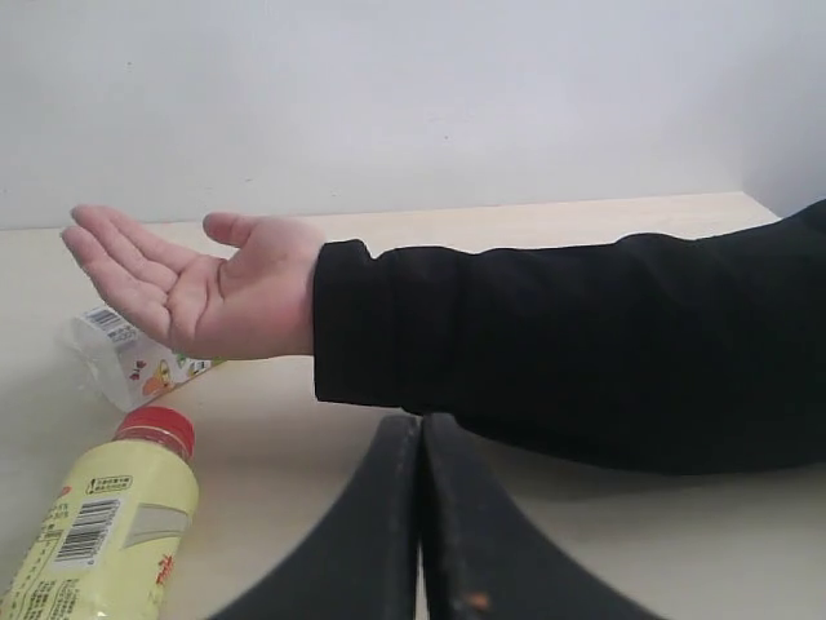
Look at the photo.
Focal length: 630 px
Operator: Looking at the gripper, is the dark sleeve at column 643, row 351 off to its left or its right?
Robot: right
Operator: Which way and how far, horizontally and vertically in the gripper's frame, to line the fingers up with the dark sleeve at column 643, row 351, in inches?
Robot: right by 4.1, down by 2.1
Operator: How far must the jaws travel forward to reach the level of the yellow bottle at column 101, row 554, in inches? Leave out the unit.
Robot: 4.1
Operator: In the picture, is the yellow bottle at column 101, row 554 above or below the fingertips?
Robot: below
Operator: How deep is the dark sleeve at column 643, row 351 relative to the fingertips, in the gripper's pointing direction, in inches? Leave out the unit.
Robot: 6.0
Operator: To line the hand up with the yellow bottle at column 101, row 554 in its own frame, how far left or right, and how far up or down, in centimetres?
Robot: left by 12.4, down by 11.6
